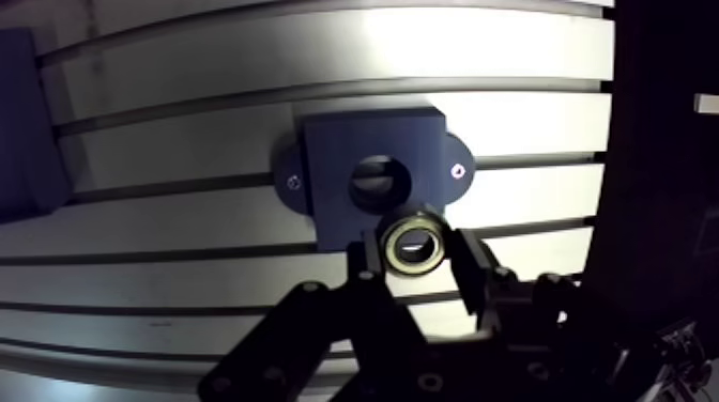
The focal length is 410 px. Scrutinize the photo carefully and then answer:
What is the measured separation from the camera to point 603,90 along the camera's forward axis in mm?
231

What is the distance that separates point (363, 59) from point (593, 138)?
0.534 ft

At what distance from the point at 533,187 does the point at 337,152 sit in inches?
5.34

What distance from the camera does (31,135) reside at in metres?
0.201

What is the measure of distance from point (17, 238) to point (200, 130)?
7.84 inches

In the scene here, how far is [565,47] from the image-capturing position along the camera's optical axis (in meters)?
0.213

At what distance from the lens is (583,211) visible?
0.260 meters

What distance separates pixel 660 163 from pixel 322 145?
1.674m

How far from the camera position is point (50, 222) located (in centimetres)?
25.3

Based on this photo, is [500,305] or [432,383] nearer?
[432,383]

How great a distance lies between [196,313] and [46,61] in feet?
0.706

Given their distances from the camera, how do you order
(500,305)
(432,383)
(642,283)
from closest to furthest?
(432,383)
(500,305)
(642,283)

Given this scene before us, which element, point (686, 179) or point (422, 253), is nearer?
point (422, 253)

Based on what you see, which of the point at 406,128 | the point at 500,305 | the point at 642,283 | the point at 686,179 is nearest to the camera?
the point at 500,305

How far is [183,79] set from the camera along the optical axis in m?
0.217

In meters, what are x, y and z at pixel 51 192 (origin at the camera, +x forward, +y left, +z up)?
(0.220, 0.192, 0.008)

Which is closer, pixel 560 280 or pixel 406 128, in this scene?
pixel 560 280

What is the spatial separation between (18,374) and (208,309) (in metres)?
0.268

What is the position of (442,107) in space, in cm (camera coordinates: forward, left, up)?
(22.9, -5.7, 5.7)

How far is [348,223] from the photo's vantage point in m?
0.230

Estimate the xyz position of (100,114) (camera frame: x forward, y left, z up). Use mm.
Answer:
(222, 154, 57)

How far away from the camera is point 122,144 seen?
9.14 inches

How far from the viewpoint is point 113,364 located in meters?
0.315
